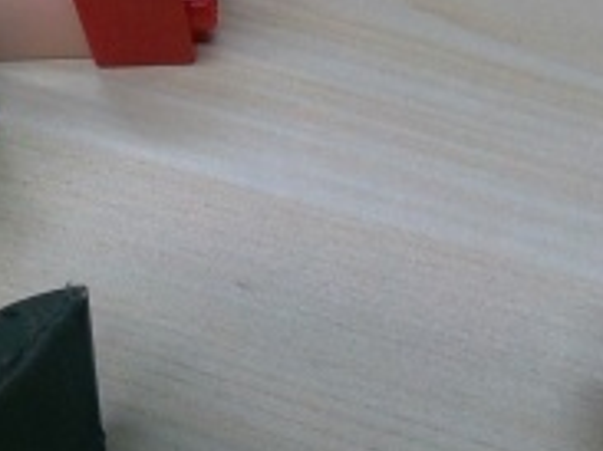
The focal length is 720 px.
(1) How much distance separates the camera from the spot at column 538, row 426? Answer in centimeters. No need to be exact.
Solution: It's roughly 10 centimeters from the lens.
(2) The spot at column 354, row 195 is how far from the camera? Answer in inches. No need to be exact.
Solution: Roughly 5 inches from the viewpoint.
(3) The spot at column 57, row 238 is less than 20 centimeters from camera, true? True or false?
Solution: True.
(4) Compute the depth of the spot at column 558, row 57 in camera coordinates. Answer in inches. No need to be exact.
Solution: The depth is 6 inches.
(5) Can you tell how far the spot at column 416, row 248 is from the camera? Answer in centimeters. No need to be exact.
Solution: 12 centimeters.
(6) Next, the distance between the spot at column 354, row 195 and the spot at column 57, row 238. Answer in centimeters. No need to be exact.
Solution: I'd say 5 centimeters.
